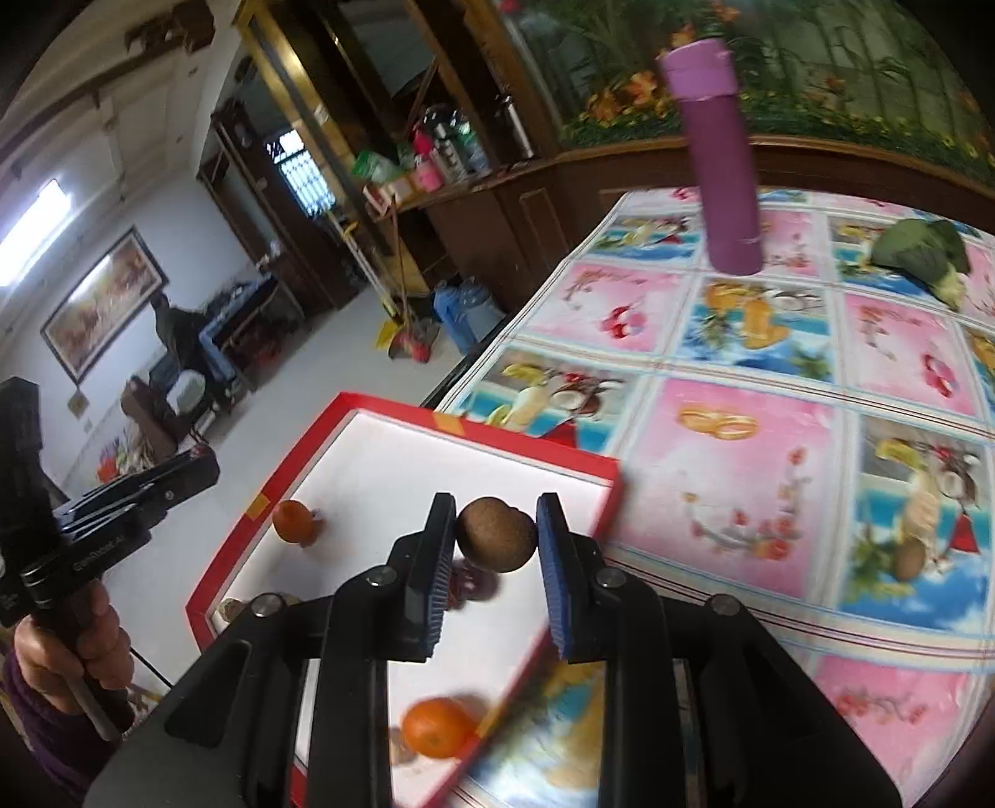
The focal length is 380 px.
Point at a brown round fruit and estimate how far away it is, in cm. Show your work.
Position in the image: (495, 537)
Opposite edges: (478, 566), (511, 507)
Apparent span = √((511 − 478)² + (566 − 507)²) = 68 px
Physical span ≈ 2.1 cm
Distance from the camera = focal length × physical span / apparent span = 380 × 2.1 / 68 = 11.7 cm
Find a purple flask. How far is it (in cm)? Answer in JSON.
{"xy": [734, 217], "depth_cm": 25.8}
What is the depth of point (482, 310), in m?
1.556
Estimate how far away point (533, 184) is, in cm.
121.0
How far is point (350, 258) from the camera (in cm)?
365.2
